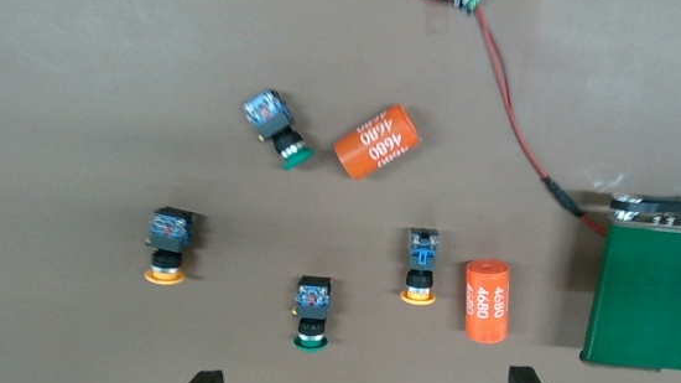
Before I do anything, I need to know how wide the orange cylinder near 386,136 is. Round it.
4 centimeters.
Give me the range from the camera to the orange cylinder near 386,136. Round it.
47 centimeters.
